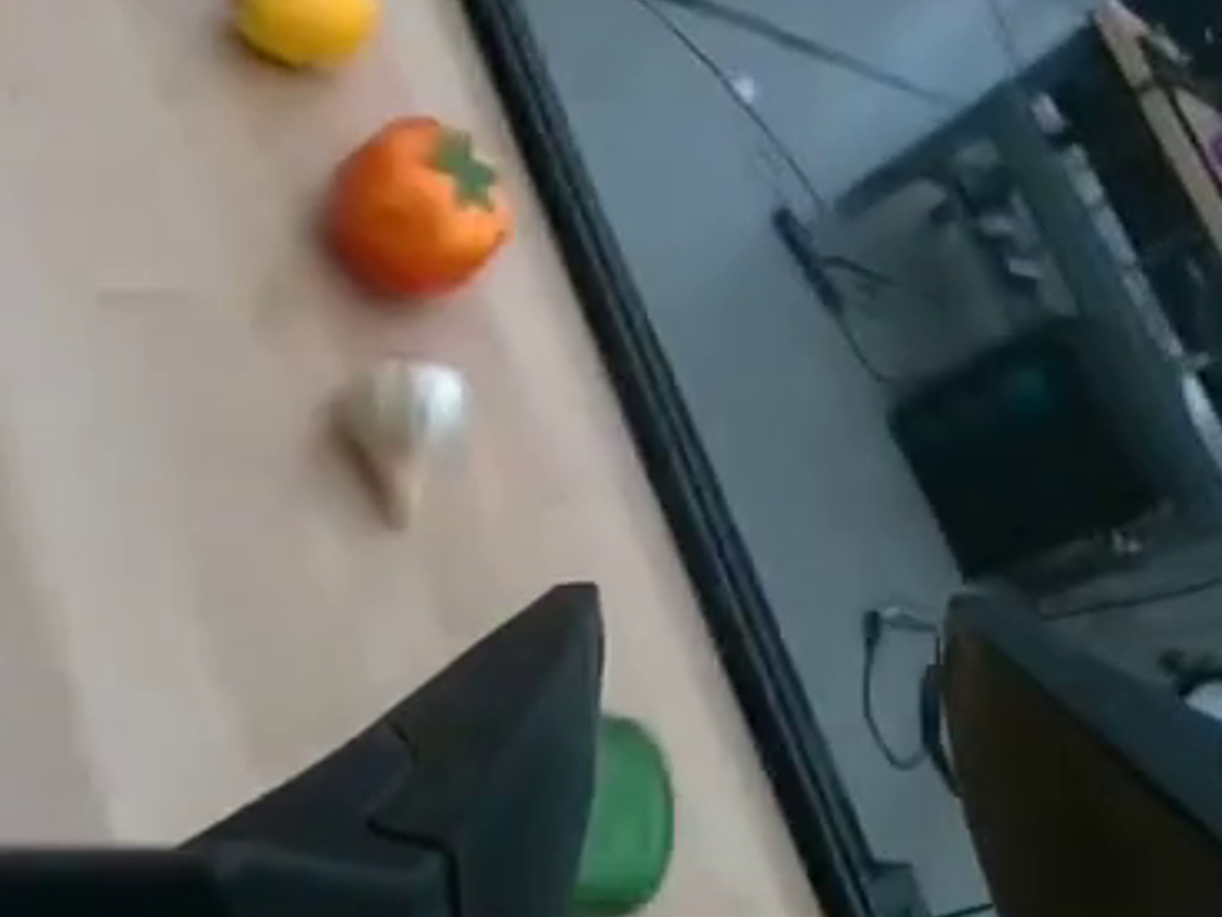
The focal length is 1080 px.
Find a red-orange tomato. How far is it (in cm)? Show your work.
Location: (420, 210)
Edges: (351, 275), (474, 153)
Size in the image = √((474 − 351)² + (275 − 153)²) = 173 px
Actual size ≈ 7.7 cm
Distance from the camera = focal length × actual size / size in the image = 1080 × 7.7 / 173 = 48.1 cm
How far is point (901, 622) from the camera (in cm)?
231.1
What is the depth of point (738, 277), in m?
2.446
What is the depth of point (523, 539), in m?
0.496
